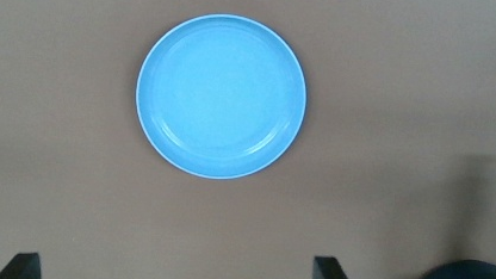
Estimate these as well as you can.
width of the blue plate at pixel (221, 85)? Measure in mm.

Best guess: 203 mm.

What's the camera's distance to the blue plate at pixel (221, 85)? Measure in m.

It's roughly 0.560 m from the lens.

